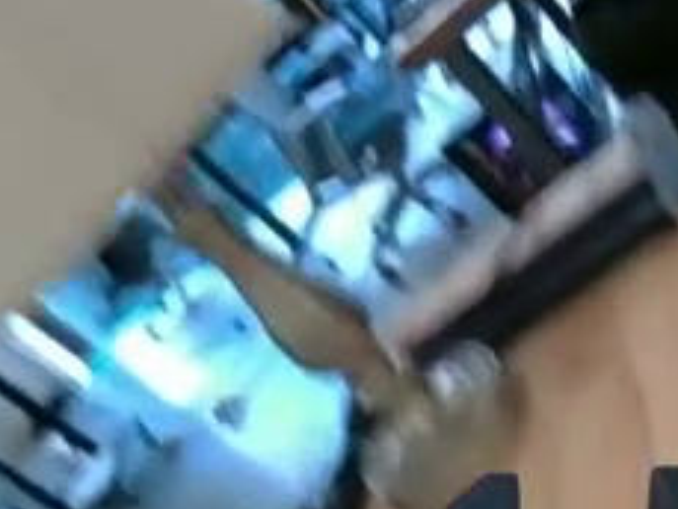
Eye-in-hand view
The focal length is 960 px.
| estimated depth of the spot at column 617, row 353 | 59 cm |
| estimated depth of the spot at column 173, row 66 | 51 cm |
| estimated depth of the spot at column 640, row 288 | 62 cm |
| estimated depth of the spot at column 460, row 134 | 289 cm |
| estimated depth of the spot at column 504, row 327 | 71 cm |
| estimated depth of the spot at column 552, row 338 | 67 cm |
